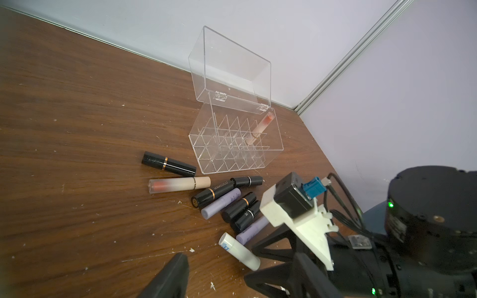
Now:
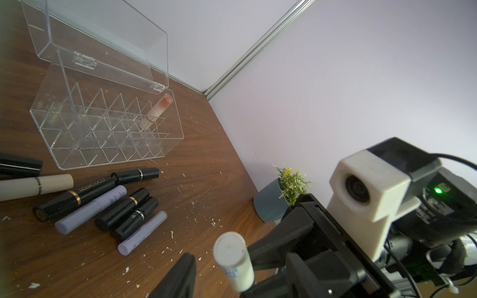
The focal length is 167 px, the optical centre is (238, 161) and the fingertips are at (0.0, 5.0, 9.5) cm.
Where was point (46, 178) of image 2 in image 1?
[198, 178]
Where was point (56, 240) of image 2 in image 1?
[201, 222]
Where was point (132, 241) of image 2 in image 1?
[245, 234]
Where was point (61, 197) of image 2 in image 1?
[205, 192]
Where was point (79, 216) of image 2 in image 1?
[214, 208]
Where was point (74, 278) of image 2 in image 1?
[211, 253]
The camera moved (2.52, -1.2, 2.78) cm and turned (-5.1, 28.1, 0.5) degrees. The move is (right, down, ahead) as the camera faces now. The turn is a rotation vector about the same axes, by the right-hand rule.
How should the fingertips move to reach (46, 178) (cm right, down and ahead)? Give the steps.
In image 1: (198, 178)
Lens distortion: small
Corrected for the turn = (198, 178) rotated by (5.1, -28.1, -0.5) degrees = (91, 166)
Parallax in x = 91 - 46 = 45 px
Pixels from centre = 91 - 238 = -147 px
Depth = (focal length · move right - pixels from centre · move ahead) / parallax = (167 · 2.52 - (-147) · 2.78) / 45 = (420.84 - (-408.66)) / 45 = 829.5 / 45 = 18.4 cm
Right of the camera ≈ -21.2 cm
Down from the camera ≈ 1.6 cm
Offset = (right, down, depth) - fingertips = (-21.2, 1.6, 18.4) - (0.0, 5.0, 9.5) = (-21.2, -3.4, 8.9) cm
Between the fingers? no
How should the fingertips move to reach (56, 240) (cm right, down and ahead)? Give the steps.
In image 1: (201, 222)
Lens distortion: small
Corrected for the turn = (201, 222) rotated by (5.1, -28.1, -0.5) degrees = (99, 220)
Parallax in x = 99 - 56 = 43 px
Pixels from centre = 99 - 238 = -139 px
Depth = (focal length · move right - pixels from centre · move ahead) / parallax = (167 · 2.52 - (-139) · 2.78) / 43 = (420.84 - (-386.42)) / 43 = 807.26 / 43 = 18.8 cm
Right of the camera ≈ -20.6 cm
Down from the camera ≈ 8.2 cm
Offset = (right, down, depth) - fingertips = (-20.6, 8.2, 18.8) - (0.0, 5.0, 9.5) = (-20.6, 3.2, 9.3) cm
Between the fingers? no
